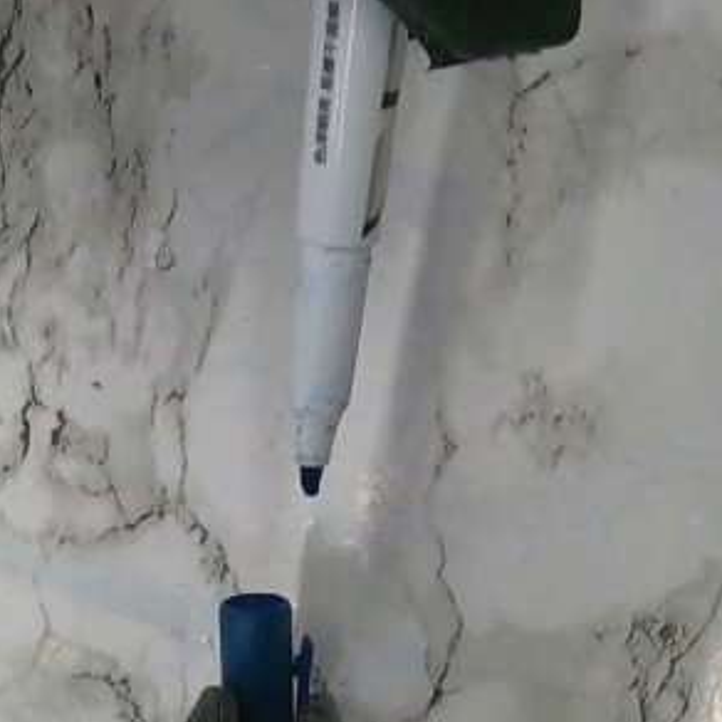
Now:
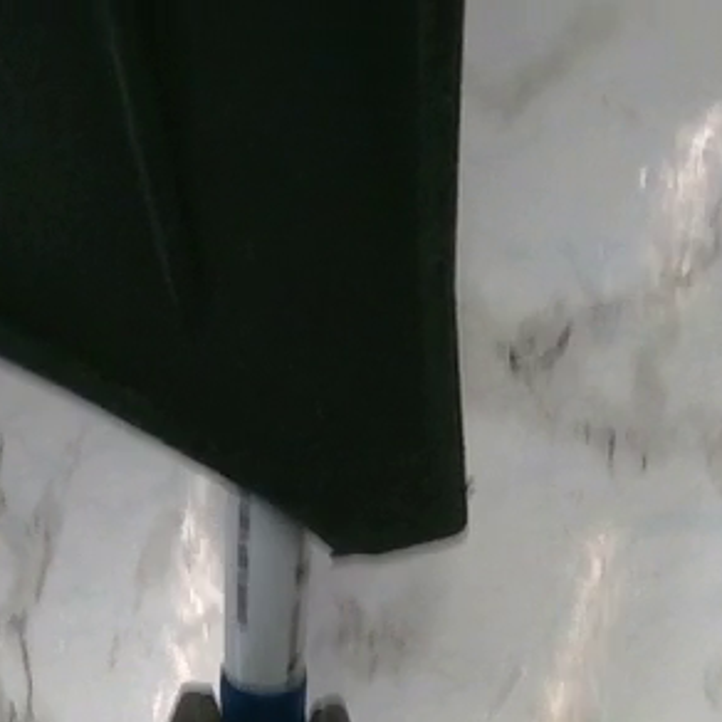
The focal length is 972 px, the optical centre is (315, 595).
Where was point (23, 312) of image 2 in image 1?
moved
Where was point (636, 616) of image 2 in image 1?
out of view
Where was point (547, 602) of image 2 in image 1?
out of view
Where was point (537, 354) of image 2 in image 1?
out of view
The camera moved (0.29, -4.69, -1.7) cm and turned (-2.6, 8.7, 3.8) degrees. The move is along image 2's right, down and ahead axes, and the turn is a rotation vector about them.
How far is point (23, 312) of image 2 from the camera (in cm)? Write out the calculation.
In image 1: it moved, so can't triangulate
Depth ≈ 8.2 cm
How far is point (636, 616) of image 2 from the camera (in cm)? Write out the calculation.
In image 1: out of view, so can't triangulate
Depth ≈ 18.0 cm
